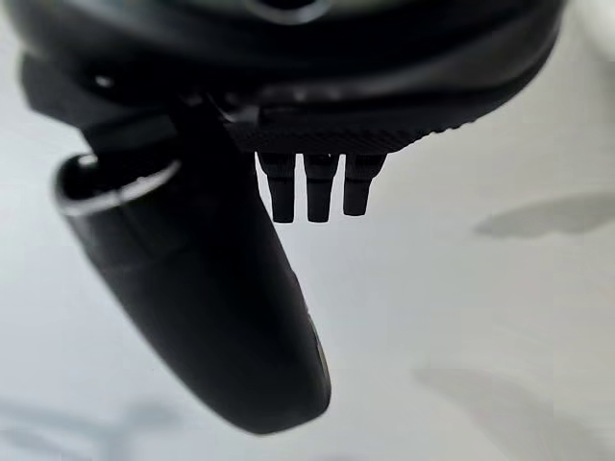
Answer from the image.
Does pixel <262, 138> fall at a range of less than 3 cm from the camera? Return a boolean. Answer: false
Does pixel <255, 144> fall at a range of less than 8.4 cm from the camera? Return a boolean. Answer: true
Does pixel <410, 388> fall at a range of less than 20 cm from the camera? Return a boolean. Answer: false
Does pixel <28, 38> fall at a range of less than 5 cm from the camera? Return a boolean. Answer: false
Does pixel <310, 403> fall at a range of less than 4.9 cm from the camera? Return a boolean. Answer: false
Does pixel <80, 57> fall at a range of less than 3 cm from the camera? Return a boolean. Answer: false
